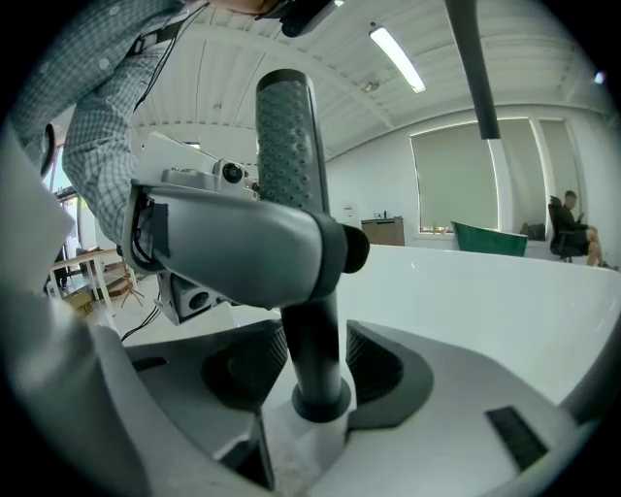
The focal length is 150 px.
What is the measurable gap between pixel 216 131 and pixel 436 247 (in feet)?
18.091

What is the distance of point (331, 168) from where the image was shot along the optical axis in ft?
14.717

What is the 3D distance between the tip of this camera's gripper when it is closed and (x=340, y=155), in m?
5.043

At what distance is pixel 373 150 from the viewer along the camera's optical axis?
327.9 centimetres

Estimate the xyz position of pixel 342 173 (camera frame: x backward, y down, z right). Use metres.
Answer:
(-4.190, -2.260, 0.903)

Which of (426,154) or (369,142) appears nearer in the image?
(426,154)

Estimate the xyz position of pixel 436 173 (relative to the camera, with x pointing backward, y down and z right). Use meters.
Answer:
(-2.318, -1.525, 2.563)

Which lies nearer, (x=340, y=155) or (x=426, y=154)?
(x=426, y=154)

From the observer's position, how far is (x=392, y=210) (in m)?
3.216

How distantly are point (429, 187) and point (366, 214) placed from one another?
5.496ft

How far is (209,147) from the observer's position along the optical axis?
3085 millimetres

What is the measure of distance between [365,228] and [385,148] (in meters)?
2.118

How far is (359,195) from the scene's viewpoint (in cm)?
384.8

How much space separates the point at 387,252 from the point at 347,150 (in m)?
4.397

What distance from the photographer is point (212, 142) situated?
2911 mm

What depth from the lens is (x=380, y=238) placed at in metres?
3.145

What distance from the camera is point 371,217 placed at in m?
3.683

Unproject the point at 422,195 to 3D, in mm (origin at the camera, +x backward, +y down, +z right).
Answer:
(-2638, -1103, 2372)

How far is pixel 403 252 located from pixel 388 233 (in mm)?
2693

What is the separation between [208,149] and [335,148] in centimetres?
366.8

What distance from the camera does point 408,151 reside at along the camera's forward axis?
2.638 m

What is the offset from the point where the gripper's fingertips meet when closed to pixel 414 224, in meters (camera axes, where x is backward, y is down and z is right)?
(-2.742, -0.539, 2.268)
